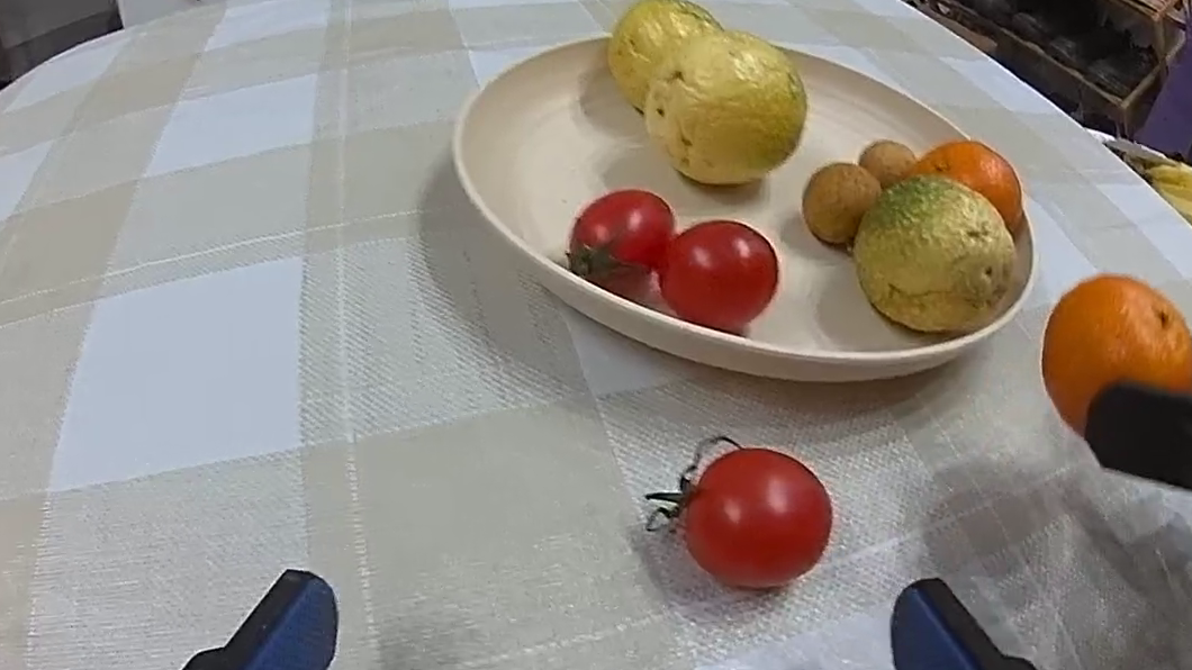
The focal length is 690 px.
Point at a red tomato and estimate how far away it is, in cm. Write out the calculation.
Location: (719, 277)
Edges: (665, 256), (775, 292)
Size in pixels = sqrt((775 - 665)^2 + (292 - 256)^2) = 116 px
Actual size ≈ 3.6 cm
Depth = focal length * actual size / size in pixels = 690 * 3.6 / 116 = 21.4 cm
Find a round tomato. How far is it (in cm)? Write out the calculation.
Location: (756, 516)
Edges: (700, 567), (790, 457)
Size in pixels = sqrt((790 - 700)^2 + (567 - 457)^2) = 142 px
Actual size ≈ 3.2 cm
Depth = focal length * actual size / size in pixels = 690 * 3.2 / 142 = 15.5 cm
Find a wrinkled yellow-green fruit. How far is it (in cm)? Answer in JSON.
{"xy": [725, 99], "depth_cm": 23.5}
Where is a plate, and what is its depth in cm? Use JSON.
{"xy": [550, 135], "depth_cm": 29.3}
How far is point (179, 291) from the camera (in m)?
0.225
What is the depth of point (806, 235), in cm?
26.6
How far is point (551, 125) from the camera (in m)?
0.297
